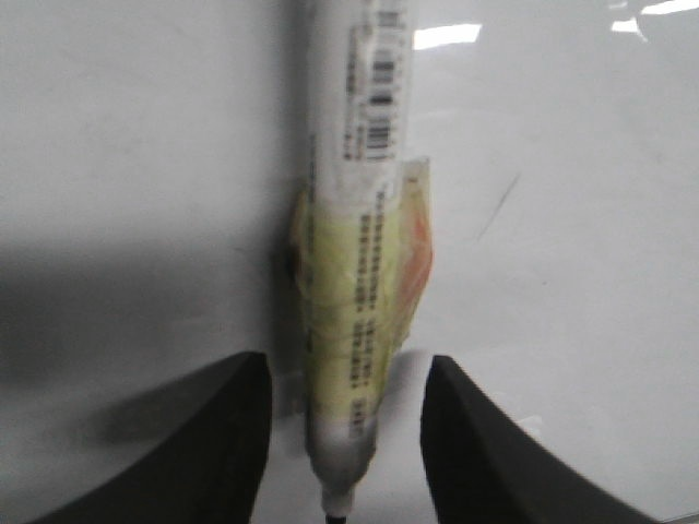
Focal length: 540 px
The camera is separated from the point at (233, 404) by 0.089 meters.
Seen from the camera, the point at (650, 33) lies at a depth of 0.109 meters.
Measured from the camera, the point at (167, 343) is 0.121 meters away.
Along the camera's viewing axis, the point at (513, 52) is 0.106 meters out.
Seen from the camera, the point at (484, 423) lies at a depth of 0.086 meters.
